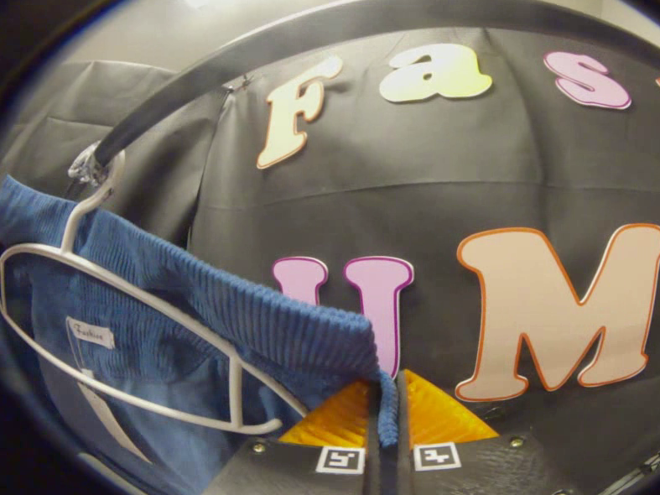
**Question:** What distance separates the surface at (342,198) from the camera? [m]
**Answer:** 0.498m

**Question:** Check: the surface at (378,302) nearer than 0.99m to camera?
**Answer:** yes

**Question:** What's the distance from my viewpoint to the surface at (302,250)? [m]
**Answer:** 0.545m

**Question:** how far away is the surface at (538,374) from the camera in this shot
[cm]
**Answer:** 26.1cm

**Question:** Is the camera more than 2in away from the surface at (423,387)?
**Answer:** yes

